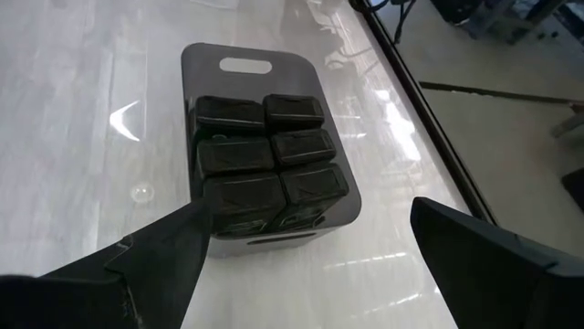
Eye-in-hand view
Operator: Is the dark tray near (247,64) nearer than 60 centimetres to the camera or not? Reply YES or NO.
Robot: YES.
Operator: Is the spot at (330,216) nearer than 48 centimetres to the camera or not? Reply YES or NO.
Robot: YES.
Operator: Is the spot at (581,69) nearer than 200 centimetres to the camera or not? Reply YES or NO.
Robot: NO.
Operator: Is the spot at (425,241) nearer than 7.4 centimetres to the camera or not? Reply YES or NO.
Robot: NO.
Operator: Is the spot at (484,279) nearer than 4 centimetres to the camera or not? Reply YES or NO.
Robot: NO.
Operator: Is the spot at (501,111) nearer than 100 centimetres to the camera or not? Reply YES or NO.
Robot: NO.
